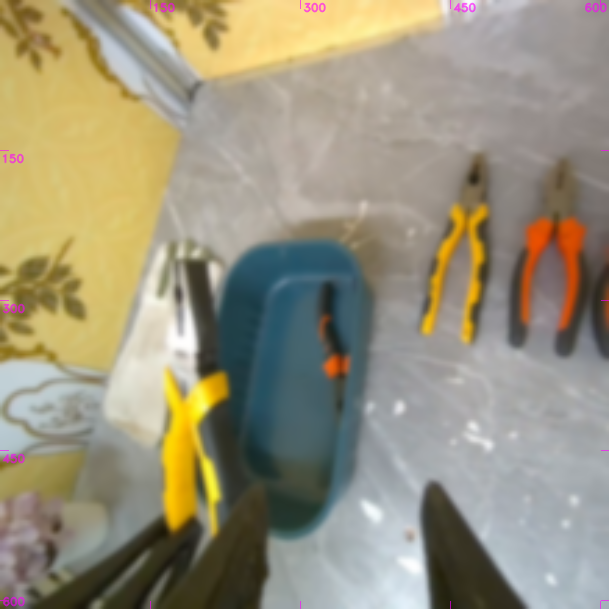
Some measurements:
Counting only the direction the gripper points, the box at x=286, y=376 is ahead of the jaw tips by 24.5cm.
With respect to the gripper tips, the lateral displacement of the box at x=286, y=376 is 5.8cm to the left.
